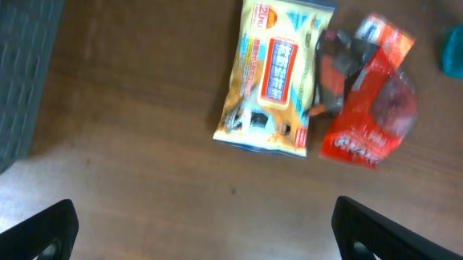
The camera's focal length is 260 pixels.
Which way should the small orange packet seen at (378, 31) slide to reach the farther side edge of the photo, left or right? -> left
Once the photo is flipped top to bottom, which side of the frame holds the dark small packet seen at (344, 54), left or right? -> right
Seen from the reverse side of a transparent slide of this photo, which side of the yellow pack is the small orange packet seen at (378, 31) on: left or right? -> left
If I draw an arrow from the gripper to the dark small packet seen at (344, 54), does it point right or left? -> right
